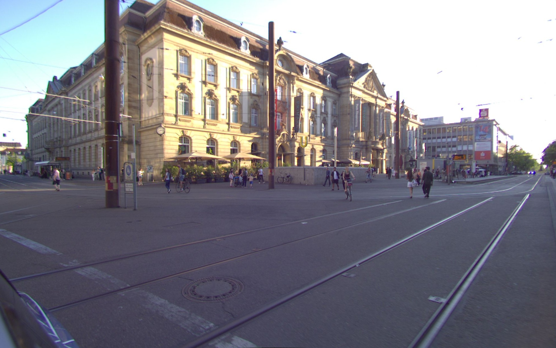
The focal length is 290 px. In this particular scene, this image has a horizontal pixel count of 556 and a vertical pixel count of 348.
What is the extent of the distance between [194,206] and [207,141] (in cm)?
2592

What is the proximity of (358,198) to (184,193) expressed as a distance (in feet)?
37.8

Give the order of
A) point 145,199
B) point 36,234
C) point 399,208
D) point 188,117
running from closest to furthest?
1. point 36,234
2. point 399,208
3. point 145,199
4. point 188,117

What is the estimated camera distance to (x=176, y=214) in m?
9.75

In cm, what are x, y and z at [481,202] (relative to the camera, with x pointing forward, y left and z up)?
(1443, -1039, -143)

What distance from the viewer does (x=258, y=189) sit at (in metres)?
23.1

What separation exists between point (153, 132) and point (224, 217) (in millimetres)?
28074

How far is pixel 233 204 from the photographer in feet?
42.1

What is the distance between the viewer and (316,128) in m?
54.0

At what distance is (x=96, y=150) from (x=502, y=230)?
173 ft

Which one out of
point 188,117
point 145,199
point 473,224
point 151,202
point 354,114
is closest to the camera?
point 473,224

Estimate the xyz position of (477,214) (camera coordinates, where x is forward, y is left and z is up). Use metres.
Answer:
(10.53, -7.44, -1.45)

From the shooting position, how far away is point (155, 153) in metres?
33.5

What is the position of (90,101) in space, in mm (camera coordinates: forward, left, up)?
(49023, 31125, 11708)

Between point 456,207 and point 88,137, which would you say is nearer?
point 456,207

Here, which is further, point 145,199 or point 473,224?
point 145,199

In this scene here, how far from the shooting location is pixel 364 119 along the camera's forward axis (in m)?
61.0

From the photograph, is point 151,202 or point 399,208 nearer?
point 399,208

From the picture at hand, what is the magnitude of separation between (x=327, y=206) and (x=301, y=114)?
3987cm

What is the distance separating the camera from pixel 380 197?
1728cm

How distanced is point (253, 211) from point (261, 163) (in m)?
32.0

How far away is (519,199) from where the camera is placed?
16216 millimetres

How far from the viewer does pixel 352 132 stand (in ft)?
194
